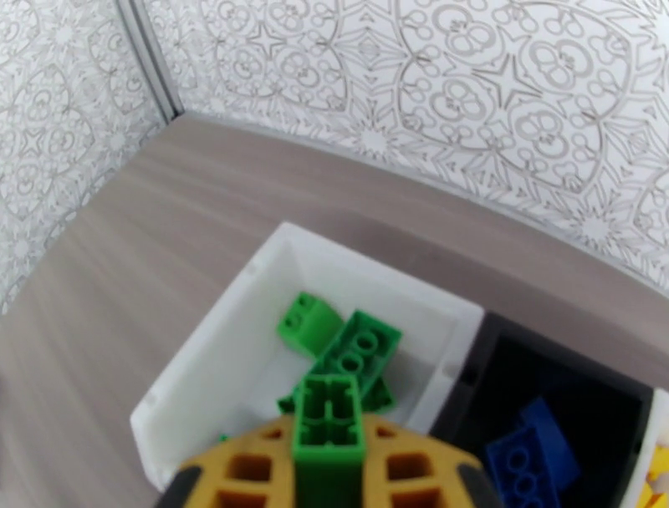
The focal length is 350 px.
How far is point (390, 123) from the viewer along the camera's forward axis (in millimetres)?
319

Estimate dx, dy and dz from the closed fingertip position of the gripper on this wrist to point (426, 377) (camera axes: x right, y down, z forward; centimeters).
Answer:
(5.8, 2.7, 11.6)

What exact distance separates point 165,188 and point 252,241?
0.487 feet

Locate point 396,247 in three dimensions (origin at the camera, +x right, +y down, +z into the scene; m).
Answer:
(0.052, -0.008, 0.276)

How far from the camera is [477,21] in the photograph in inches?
7.55

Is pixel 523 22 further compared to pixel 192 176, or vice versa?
pixel 192 176

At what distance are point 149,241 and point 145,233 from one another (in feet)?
0.045

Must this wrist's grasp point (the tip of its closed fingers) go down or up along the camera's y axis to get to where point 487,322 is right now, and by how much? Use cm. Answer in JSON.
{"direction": "up", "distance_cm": 1.8}

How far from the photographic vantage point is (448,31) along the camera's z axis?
212 millimetres

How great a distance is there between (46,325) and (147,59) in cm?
38.9

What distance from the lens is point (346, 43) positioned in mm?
270

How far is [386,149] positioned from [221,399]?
0.922 ft

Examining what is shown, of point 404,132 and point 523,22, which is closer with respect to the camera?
point 523,22

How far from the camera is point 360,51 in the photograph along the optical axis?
0.887 feet

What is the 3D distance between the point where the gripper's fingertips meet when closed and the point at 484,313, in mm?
97

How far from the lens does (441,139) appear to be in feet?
0.983

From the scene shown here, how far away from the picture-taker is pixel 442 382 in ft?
0.455

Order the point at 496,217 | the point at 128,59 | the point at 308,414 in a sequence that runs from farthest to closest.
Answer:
the point at 128,59 → the point at 496,217 → the point at 308,414

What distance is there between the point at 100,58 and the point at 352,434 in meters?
0.543

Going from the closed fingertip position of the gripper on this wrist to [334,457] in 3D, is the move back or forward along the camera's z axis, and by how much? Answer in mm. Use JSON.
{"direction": "back", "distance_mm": 26}

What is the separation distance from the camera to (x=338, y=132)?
1.207ft

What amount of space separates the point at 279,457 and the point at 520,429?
141mm

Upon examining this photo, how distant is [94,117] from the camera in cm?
38.8

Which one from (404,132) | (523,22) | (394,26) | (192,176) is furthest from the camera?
(192,176)

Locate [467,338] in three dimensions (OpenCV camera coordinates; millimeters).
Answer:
(62, 37, 148)

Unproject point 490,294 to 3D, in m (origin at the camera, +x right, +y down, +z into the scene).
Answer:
(0.119, 0.028, 0.241)

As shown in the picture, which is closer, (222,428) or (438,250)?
(222,428)
